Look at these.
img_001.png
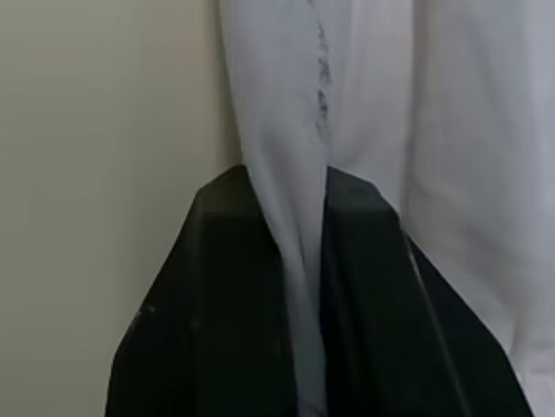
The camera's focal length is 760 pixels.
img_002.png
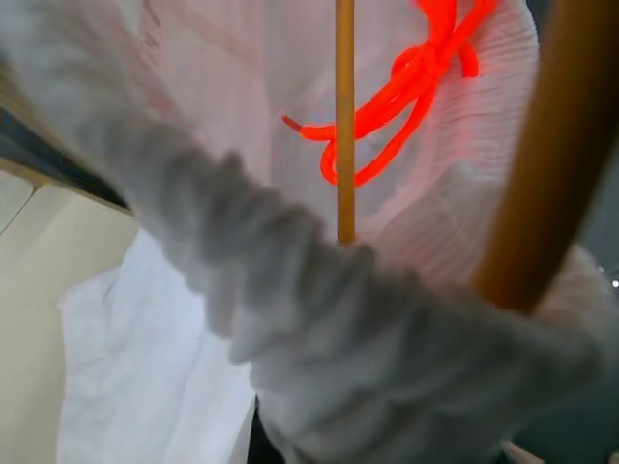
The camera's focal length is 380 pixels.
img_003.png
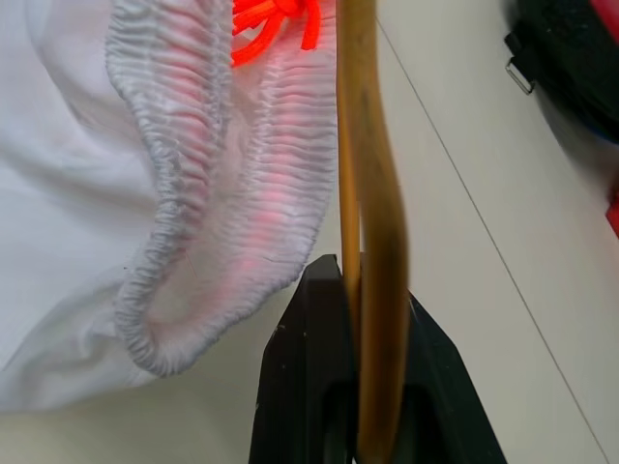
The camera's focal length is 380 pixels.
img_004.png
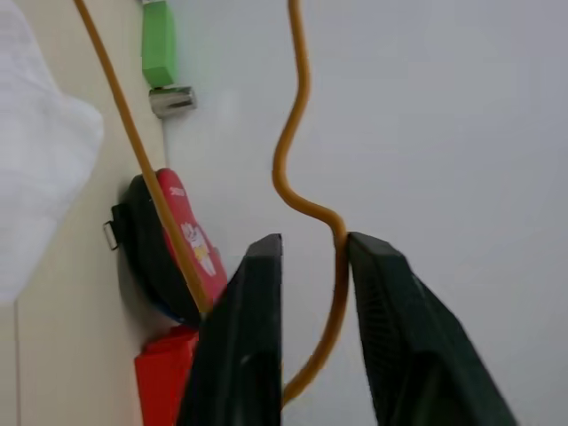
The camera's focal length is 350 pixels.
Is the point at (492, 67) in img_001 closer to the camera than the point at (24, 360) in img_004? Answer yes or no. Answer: yes
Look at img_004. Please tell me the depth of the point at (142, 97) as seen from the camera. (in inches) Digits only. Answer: 26.9
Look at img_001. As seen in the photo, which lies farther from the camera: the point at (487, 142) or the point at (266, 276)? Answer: point at (487, 142)
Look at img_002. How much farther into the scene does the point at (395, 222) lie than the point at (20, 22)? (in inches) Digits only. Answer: 1.9
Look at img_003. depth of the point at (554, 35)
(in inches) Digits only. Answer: 12.2
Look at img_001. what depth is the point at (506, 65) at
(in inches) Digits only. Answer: 3.7
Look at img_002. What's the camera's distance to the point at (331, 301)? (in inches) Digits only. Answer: 2.7
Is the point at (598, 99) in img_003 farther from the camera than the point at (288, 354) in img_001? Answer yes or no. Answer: yes
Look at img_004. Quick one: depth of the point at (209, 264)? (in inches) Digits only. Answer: 20.1
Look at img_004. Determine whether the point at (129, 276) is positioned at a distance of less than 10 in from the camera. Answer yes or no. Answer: no
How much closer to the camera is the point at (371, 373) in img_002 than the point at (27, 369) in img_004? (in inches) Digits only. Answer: 8.3
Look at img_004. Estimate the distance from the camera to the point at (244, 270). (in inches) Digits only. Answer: 2.9
